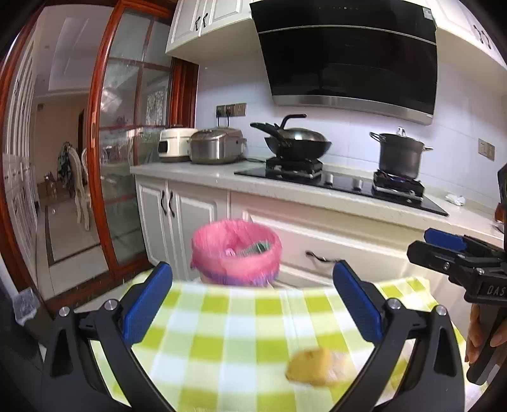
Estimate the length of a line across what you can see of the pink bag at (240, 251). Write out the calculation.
Actual size ≈ 23.1 cm
Opposite edges: (192, 250), (280, 253)
Size in pixels = √((280 − 192)² + (253 − 250)²) = 88 px
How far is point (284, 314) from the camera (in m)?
0.362
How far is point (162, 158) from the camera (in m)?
1.140
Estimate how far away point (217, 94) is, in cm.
127.8
